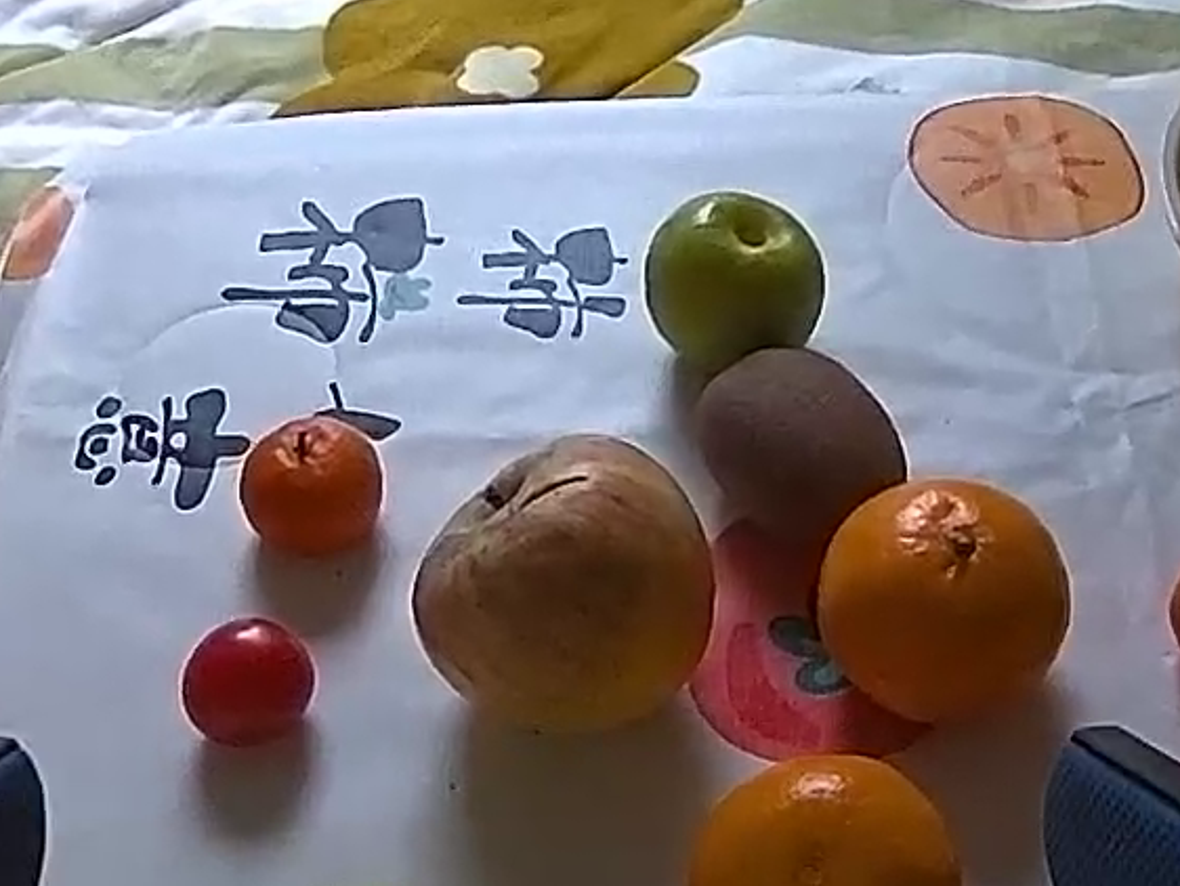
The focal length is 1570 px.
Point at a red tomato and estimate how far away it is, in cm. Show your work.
Pixel: (246, 677)
Edges: (181, 705), (312, 661)
Size in the image = sqrt((312 - 181)^2 + (705 - 661)^2) = 138 px
Actual size ≈ 3.5 cm
Depth = focal length * actual size / size in the image = 1570 * 3.5 / 138 = 39.8 cm
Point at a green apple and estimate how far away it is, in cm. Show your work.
Pixel: (733, 273)
Edges: (645, 307), (818, 249)
Size in the image = sqrt((818 - 645)^2 + (307 - 249)^2) = 182 px
Actual size ≈ 5.3 cm
Depth = focal length * actual size / size in the image = 1570 * 5.3 / 182 = 45.7 cm
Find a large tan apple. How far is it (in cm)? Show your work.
Pixel: (565, 582)
Edges: (469, 701), (681, 489)
Size in the image = sqrt((681 - 469)^2 + (701 - 489)^2) = 300 px
Actual size ≈ 6.9 cm
Depth = focal length * actual size / size in the image = 1570 * 6.9 / 300 = 36.1 cm
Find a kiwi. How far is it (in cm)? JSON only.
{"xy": [796, 431], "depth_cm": 41.0}
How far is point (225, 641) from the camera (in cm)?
38.7
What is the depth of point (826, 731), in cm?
38.2
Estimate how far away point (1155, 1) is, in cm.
91.2
